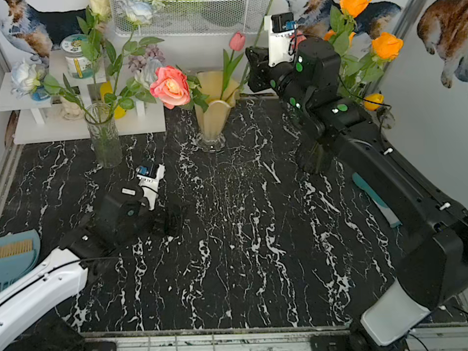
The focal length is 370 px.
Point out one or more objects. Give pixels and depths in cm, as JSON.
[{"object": "small glass jar under shelf", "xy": [68, 110], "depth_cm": 117.4}, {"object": "white tiered shelf", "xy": [74, 97], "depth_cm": 89.0}, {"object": "clear jar green lid", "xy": [77, 63], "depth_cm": 93.3}, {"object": "clear ribbed glass vase", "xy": [108, 150], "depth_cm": 101.1}, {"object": "yellow bottle under shelf", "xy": [119, 113], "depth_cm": 115.4}]
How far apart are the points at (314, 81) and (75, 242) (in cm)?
46.1
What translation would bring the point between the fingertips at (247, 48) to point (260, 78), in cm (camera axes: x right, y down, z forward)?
1.1, 7.3, -7.3
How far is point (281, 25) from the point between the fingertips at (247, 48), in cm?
13.7
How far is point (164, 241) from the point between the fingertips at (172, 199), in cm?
16.8
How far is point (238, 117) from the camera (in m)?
1.198
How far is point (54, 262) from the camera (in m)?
0.546
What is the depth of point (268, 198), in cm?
99.9
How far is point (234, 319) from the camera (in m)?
0.805
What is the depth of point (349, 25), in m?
0.854
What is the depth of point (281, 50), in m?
0.668
